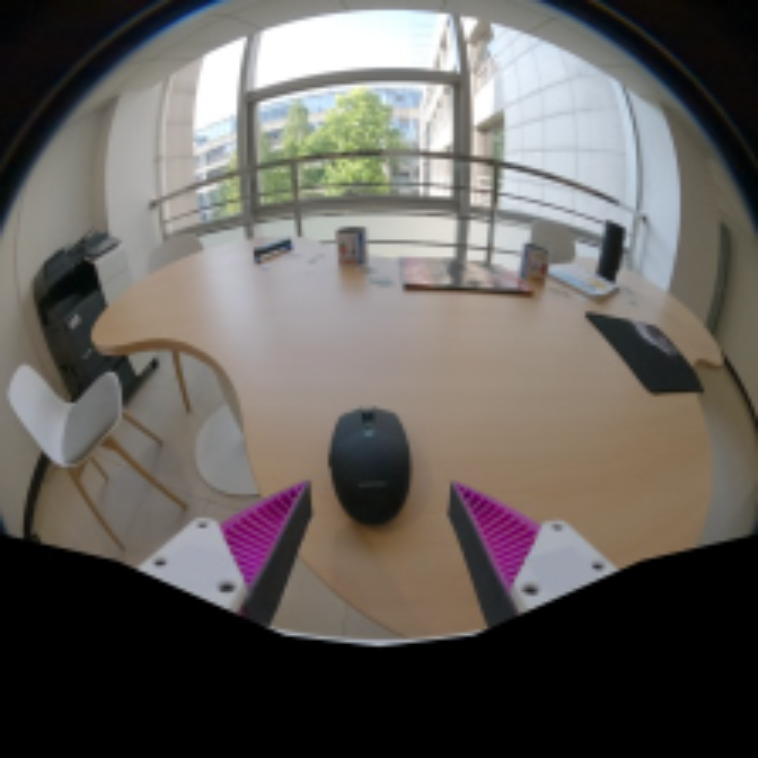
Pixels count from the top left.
Input: Now find how far the round wooden table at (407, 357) is from the black mouse at (370, 461). Round it.
Output: 7 inches
Input: Find the true width of the black mouse. Round it.
Output: 2 inches
Input: Out of the black mouse and the round wooden table, which is closer in?
Output: the black mouse
